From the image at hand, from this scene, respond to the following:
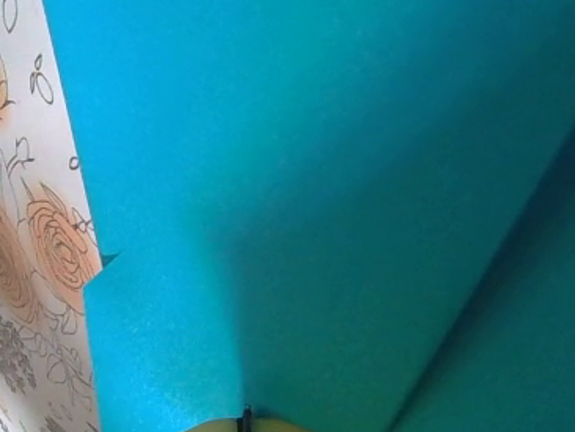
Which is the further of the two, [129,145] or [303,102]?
[129,145]

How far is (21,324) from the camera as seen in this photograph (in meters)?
0.162

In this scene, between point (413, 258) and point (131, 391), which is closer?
point (413, 258)

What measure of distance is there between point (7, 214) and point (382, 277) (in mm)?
104

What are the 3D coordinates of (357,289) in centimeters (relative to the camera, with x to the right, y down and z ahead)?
(0.8, 0.8, 6.9)

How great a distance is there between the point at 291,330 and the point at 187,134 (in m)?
0.028

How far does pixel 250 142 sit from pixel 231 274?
0.064 feet

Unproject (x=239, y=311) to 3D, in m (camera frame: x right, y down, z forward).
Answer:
(-0.007, 0.013, 0.083)

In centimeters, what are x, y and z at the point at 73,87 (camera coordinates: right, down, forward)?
(-3.2, -1.9, 8.9)

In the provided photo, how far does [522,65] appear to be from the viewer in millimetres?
50

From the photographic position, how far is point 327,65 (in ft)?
0.199

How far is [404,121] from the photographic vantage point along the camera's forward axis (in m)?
0.058

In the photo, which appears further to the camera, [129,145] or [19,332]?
[19,332]

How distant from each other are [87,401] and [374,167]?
114mm

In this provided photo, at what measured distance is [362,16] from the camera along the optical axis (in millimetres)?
56

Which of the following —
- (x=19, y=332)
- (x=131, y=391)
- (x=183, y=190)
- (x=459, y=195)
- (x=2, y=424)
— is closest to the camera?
(x=459, y=195)

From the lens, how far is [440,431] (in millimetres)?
69

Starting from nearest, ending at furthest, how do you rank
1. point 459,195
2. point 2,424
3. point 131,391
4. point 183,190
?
1. point 459,195
2. point 183,190
3. point 131,391
4. point 2,424

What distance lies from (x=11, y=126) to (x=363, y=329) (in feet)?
0.276

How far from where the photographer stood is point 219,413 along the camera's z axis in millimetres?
94

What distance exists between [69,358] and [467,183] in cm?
11.8

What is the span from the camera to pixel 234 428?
0.085m

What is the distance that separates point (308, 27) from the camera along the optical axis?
0.197ft
